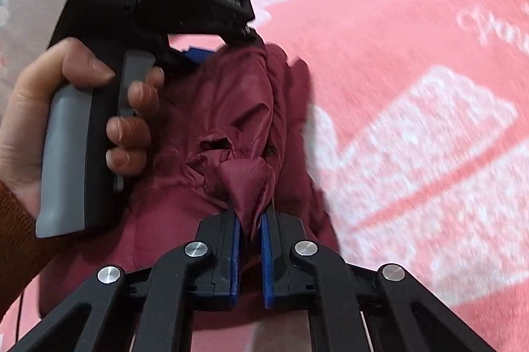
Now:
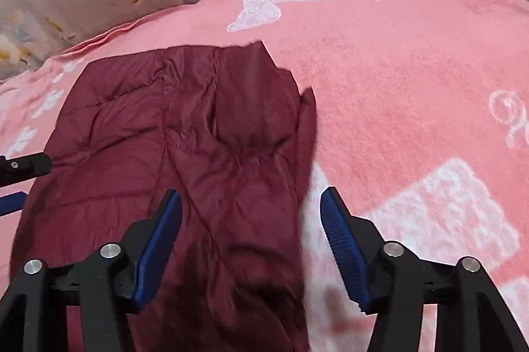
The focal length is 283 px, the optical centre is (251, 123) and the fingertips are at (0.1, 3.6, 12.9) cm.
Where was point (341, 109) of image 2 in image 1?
[331, 63]
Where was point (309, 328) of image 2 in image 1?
[338, 233]
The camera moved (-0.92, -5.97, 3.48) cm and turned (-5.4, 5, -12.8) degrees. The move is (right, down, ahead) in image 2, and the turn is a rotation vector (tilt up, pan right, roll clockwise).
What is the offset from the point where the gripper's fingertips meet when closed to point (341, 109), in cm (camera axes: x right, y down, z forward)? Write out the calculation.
In image 1: (331, 63)
Lens distortion: small
With the camera's turn undone = (331, 63) rotated by (5.4, -5, 12.8) degrees = (321, 53)
Parallax in y = 53 - 109 = -56 px
Pixels from centre = 53 - 123 = -70 px
Depth = (focal length × move down - pixels from centre × move ahead) / parallax = (283 × (-5.97) - (-70) × 3.48) / (-56) = (-1689.51 - (-243.6)) / (-56) = -1445.91 / (-56) = 25.8 cm
Right of the camera ≈ 8.6 cm
Down from the camera ≈ -1.4 cm
From the fingertips = (right, down, depth) - fingertips = (8.6, -1.4, 25.8) - (0.1, 3.6, 12.9) = (8.5, -5.0, 12.9) cm
Between the fingers? no
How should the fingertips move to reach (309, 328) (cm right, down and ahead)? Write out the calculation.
In image 1: (338, 233)
Lens distortion: too large to triangulate
Depth by eye ≈ 12.7 cm
Right of the camera ≈ 3.3 cm
Down from the camera ≈ 11.7 cm
From the fingertips = (right, down, depth) - fingertips = (3.3, 11.7, 12.7) - (0.1, 3.6, 12.9) = (3.2, 8.1, -0.2) cm
Between the fingers? no
